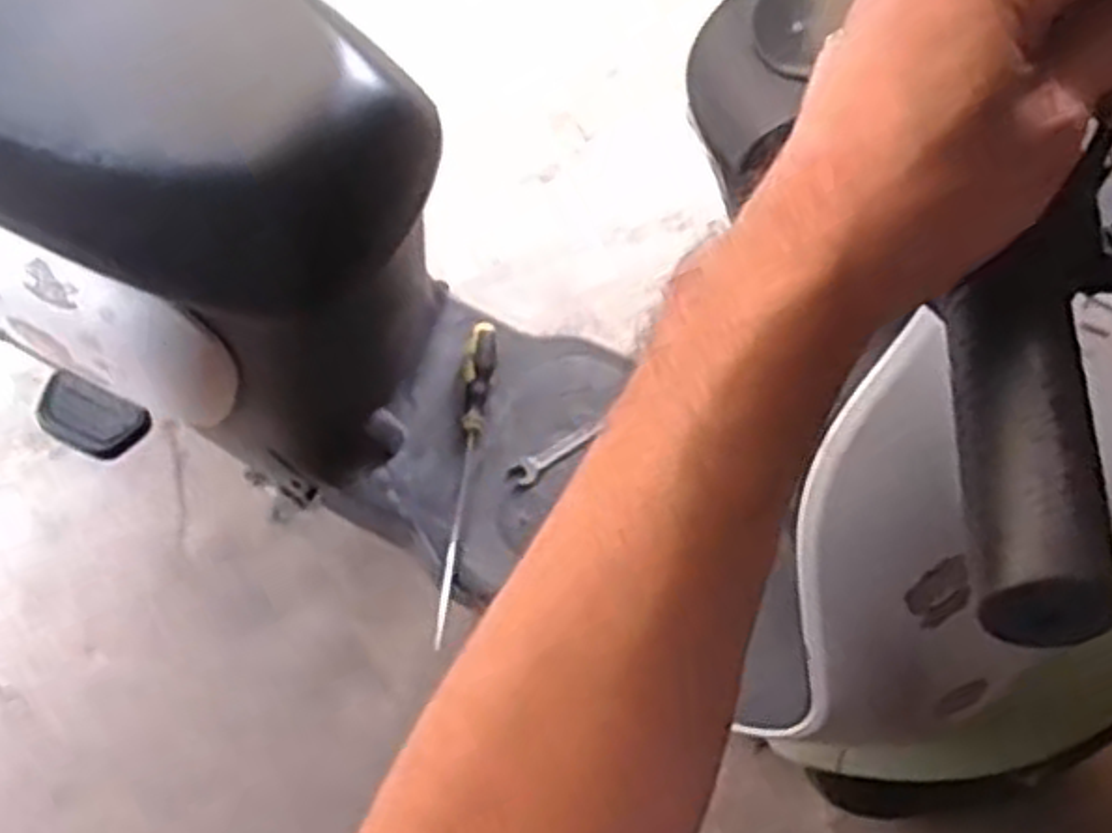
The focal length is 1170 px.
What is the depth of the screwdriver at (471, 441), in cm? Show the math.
Edge pixels: (488, 320), (434, 648)
True size across the line of sight: about 34.0 cm
Size in the image = sqrt((488 - 434)^2 + (648 - 320)^2) = 332 px
Depth = focal length * true size / size in the image = 1170 * 34.0 / 332 = 119.8 cm
